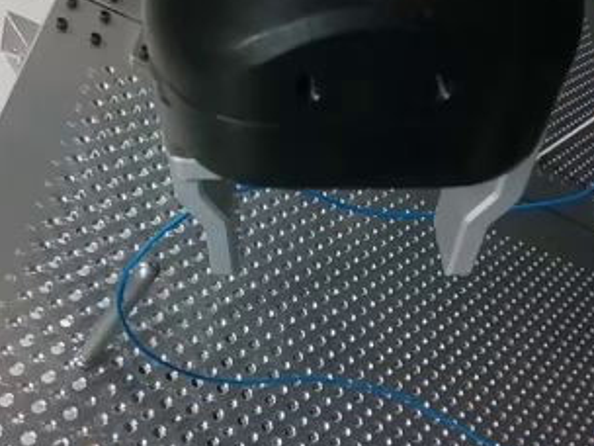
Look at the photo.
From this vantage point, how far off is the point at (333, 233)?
About 562 mm from the camera.
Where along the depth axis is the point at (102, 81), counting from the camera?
It's about 515 mm away.
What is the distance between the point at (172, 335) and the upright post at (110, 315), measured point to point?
About 106 mm, straight-line.
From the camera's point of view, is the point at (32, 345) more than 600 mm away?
No.
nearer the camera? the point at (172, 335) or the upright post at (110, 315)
The upright post at (110, 315).
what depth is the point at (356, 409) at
I'd estimate 487 mm.
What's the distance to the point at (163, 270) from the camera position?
About 461 mm.
